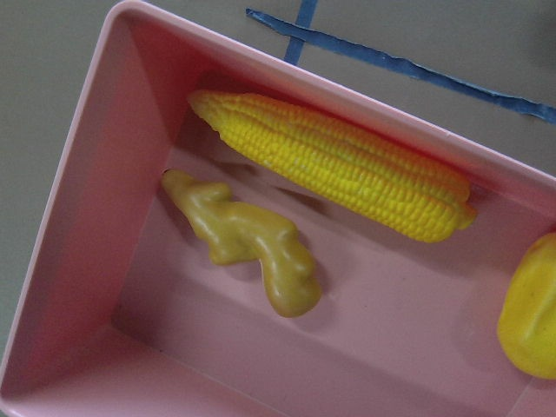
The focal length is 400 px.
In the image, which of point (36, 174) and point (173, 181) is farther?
point (36, 174)

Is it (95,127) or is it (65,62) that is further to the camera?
(65,62)

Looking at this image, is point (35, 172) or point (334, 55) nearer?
point (334, 55)

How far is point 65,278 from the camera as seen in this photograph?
9.66 inches

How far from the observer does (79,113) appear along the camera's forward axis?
19.5cm

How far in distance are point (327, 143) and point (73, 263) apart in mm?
169

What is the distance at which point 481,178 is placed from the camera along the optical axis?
23.5 cm

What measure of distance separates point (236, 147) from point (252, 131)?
0.057 ft

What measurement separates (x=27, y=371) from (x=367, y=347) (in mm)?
224

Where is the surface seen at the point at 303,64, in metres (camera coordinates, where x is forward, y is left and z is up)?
(0.270, -0.017, 0.098)

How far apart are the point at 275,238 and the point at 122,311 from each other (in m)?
0.148

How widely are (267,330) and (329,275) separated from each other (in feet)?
0.210

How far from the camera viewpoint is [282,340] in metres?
0.302

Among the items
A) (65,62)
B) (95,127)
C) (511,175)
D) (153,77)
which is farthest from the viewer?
(65,62)

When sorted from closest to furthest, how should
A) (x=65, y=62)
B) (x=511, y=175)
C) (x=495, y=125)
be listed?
1. (x=511, y=175)
2. (x=495, y=125)
3. (x=65, y=62)

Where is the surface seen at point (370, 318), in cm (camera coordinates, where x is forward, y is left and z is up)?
(28.8, -6.6, -7.7)

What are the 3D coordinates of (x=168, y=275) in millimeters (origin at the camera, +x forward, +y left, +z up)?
(309, 84, -50)

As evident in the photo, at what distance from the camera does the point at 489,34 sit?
250 mm

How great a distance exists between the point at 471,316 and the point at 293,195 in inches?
5.80

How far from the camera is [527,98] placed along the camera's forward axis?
25.2 centimetres

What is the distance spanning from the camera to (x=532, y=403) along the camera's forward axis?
274 mm

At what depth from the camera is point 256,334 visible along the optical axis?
304 millimetres

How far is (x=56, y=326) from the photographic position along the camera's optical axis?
259mm
